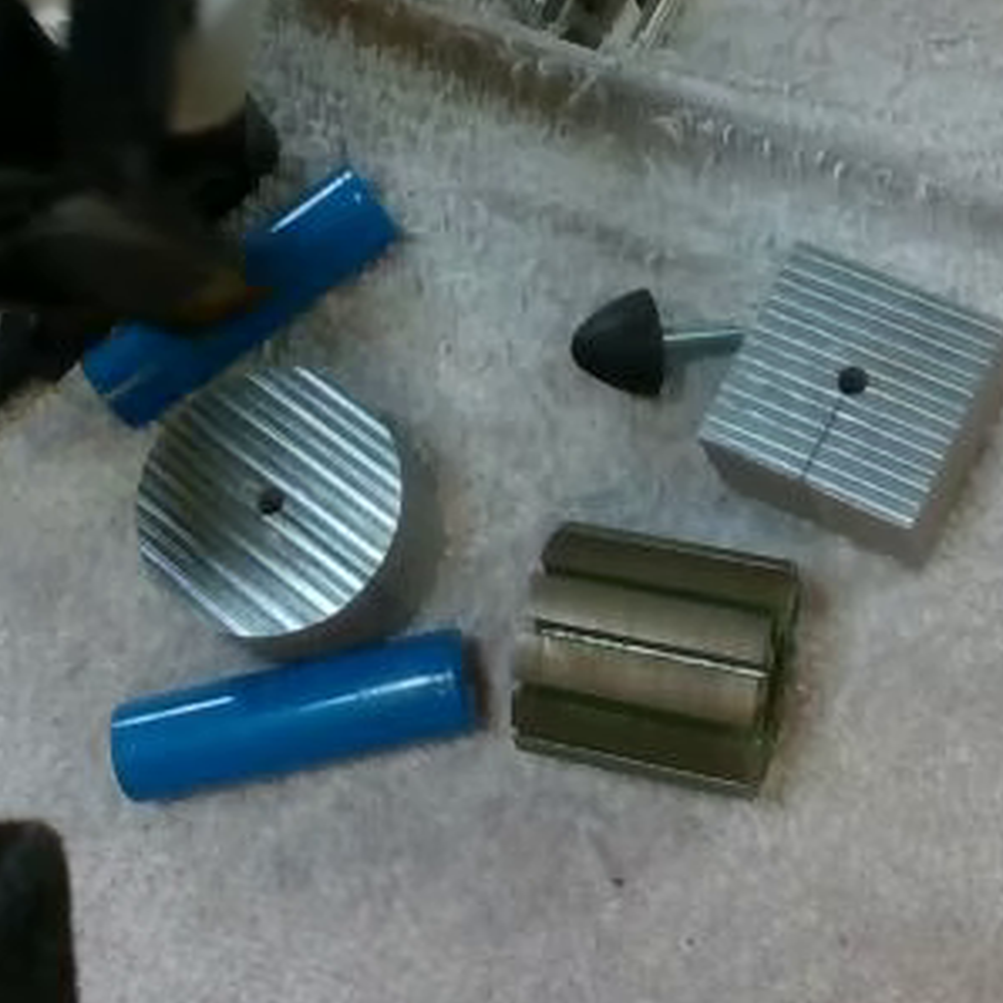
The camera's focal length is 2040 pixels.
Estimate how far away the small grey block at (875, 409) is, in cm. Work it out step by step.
Actual span ≈ 4.1 cm
Edge pixels: (741, 351), (973, 451)
Span in pixels = √((973 − 741)² + (451 − 351)²) = 253 px
Depth = focal length × actual span ÷ span in pixels = 2040 × 4.1 ÷ 253 = 33.1 cm
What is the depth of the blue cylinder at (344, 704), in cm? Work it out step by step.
Actual span ≈ 6.5 cm
Edge pixels: (111, 758), (472, 676)
Span in pixels = √((472 − 111)² + (758 − 676)²) = 370 px
Depth = focal length × actual span ÷ span in pixels = 2040 × 6.5 ÷ 370 = 35.8 cm
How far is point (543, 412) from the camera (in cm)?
37.8
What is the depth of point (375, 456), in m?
0.35
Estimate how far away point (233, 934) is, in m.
0.36
